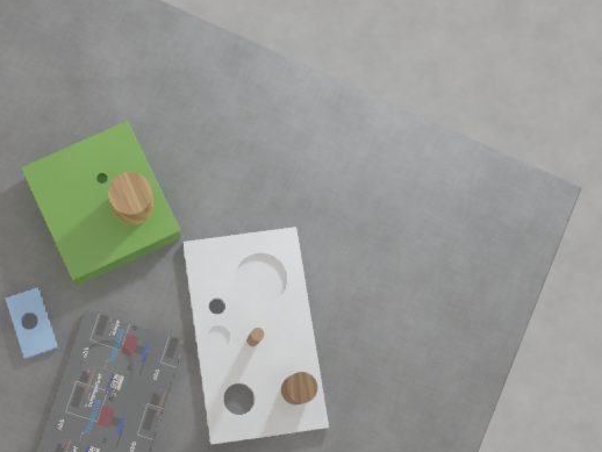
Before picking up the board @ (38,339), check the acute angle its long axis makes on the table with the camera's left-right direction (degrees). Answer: 69 deg.
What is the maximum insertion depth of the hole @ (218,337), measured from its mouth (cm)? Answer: 0.4 cm.
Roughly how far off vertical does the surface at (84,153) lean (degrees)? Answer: 90 deg.
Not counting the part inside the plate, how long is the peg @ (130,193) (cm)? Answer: 4.5 cm.
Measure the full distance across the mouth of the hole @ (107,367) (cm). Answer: 5.1 cm.
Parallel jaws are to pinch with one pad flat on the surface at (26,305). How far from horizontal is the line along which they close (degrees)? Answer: 90 deg.
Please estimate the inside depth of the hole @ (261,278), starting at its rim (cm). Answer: 0.7 cm.
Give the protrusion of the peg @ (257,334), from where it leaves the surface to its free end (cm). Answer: 5.7 cm.
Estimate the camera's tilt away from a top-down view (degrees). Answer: 15 deg.
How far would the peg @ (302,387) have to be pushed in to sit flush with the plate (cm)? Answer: 4.9 cm.
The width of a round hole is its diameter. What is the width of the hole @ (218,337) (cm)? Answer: 2.3 cm.
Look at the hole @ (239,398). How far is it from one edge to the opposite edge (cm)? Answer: 3.0 cm.
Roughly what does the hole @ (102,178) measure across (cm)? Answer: 1.1 cm.
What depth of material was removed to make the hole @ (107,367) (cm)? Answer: 0.3 cm.
